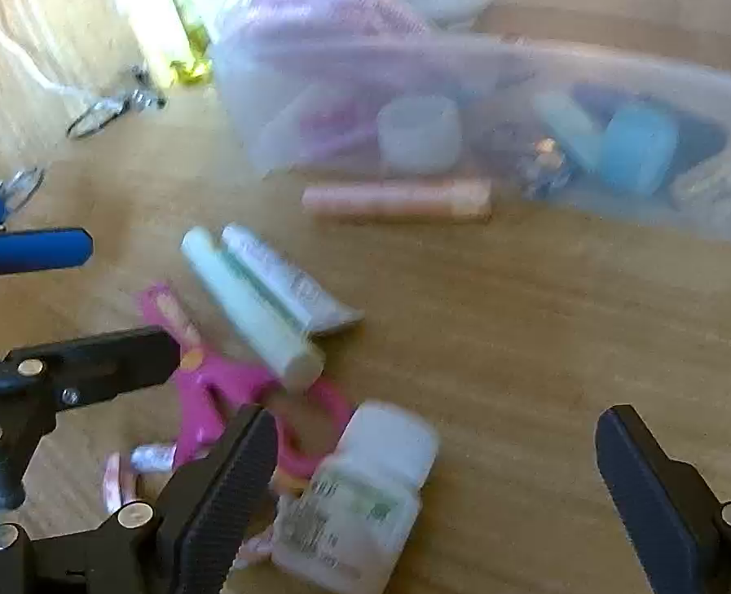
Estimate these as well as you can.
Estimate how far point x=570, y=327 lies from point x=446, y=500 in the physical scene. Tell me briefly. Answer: Around 70 mm, point to point.
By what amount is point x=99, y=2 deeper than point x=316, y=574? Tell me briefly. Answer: Point x=99, y=2 is farther by 269 mm.
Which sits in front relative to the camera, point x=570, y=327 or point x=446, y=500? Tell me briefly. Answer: Point x=446, y=500.
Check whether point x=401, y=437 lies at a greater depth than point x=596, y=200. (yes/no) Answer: No
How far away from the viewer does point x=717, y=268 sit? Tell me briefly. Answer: Close to 154 mm.
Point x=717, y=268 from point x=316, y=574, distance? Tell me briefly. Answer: Best guess: 170 mm.
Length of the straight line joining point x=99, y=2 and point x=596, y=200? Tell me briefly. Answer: About 479 mm apart.
